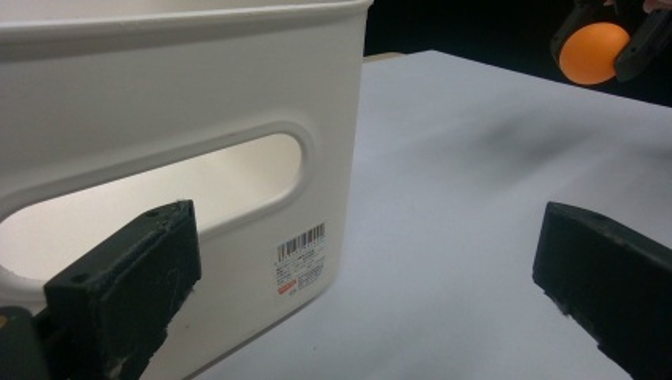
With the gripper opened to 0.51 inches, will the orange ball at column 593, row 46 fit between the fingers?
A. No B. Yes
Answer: A
